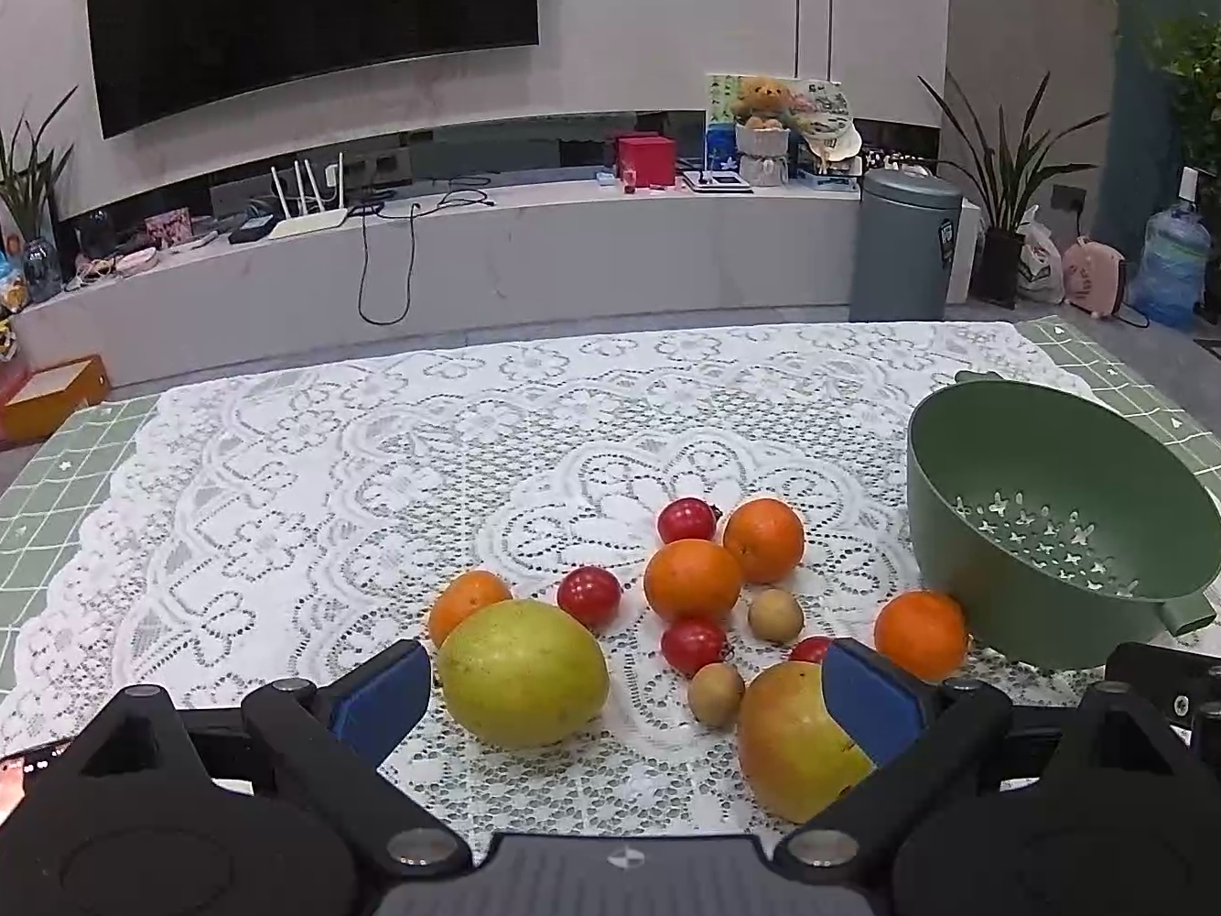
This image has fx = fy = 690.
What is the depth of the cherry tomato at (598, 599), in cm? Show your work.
True span: about 3.1 cm
Opposite edges: (564, 577), (617, 612)
Span in pixels = sqrt((617 - 564)^2 + (612 - 577)^2) = 64 px
Depth = focal length * true span / span in pixels = 690 * 3.1 / 64 = 33.4 cm
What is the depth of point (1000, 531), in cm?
38.8
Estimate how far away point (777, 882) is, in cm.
5.5
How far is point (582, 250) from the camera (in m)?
1.56
